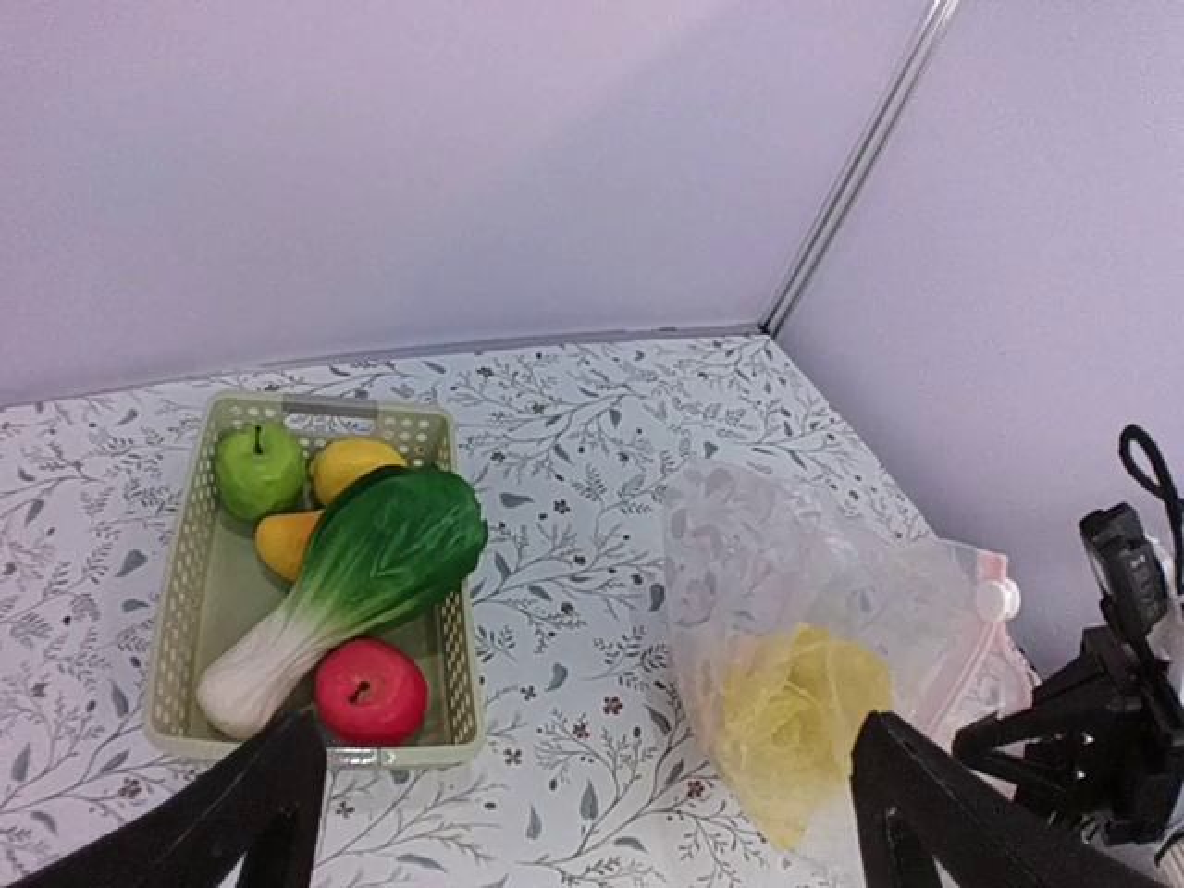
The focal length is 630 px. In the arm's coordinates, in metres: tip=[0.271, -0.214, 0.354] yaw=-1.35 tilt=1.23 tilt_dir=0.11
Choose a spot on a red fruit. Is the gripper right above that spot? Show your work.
Red fruit: at (372, 689)
Spot straight below the gripper: (421, 874)
Error right in the image ≈ -0.047 m
Error up in the image ≈ 0.110 m
Image right, in the arm's axes = (cos(yaw), sin(yaw)) = (cos(-1.35), sin(-1.35)) = (0.219, -0.976)
Image up, in the arm's axes = (-sin(yaw), cos(yaw)) = (0.976, 0.219)
Move = error right × image right + error up × image up = -0.047 × (0.219, -0.976) + 0.110 × (0.976, 0.219) = (0.097, 0.070) m
New position = tip + move = (0.271, -0.214) + (0.097, 0.070) = (0.368, -0.144) m
Length of the move = √(0.097² + 0.070²) = 0.120 m
Lined up (within 0.02 m)? 0.120 ≥ 0.02, so no
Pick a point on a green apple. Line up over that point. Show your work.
Green apple: at (261, 457)
Spot straight below the gripper: (421, 874)
Error right in the image ≈ -0.171 m
Error up in the image ≈ 0.272 m
Image right, in the arm's axes = (cos(yaw), sin(yaw)) = (cos(-1.35), sin(-1.35)) = (0.219, -0.976)
Image up, in the arm's axes = (-sin(yaw), cos(yaw)) = (0.976, 0.219)
Move = error right × image right + error up × image up = -0.171 × (0.219, -0.976) + 0.272 × (0.976, 0.219) = (0.228, 0.226) m
New position = tip + move = (0.271, -0.214) + (0.228, 0.226) = (0.499, 0.012) m
Length of the move = √(0.228² + 0.226²) = 0.321 m
Lined up already (within 0.02 m)? 0.321 ≥ 0.02, so no
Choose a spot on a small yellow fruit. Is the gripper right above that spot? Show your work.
Small yellow fruit: at (352, 457)
Spot straight below the gripper: (421, 874)
Error right in the image ≈ -0.101 m
Error up in the image ≈ 0.297 m
Image right, in the arm's axes = (cos(yaw), sin(yaw)) = (cos(-1.35), sin(-1.35)) = (0.219, -0.976)
Image up, in the arm's axes = (-sin(yaw), cos(yaw)) = (0.976, 0.219)
Move = error right × image right + error up × image up = -0.101 × (0.219, -0.976) + 0.297 × (0.976, 0.219) = (0.268, 0.164) m
New position = tip + move = (0.271, -0.214) + (0.268, 0.164) = (0.539, -0.050) m
Length of the move = √(0.268² + 0.164²) = 0.314 m
Lined up (within 0.02 m)? 0.314 ≥ 0.02, so no
